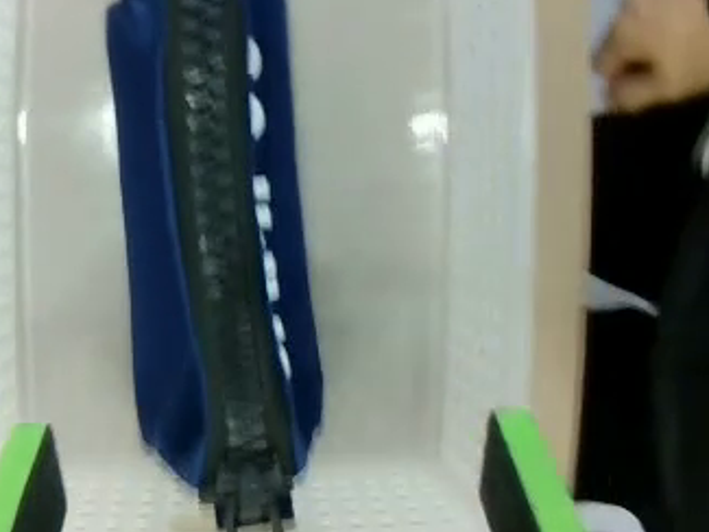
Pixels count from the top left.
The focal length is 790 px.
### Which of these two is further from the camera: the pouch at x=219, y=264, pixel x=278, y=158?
Pixel x=278, y=158

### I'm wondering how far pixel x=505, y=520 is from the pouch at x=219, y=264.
About 0.137 m

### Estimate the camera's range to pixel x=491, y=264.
About 0.301 m

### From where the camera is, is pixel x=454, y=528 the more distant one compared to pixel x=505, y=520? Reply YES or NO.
YES

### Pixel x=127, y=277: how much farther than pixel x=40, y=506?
About 0.201 m

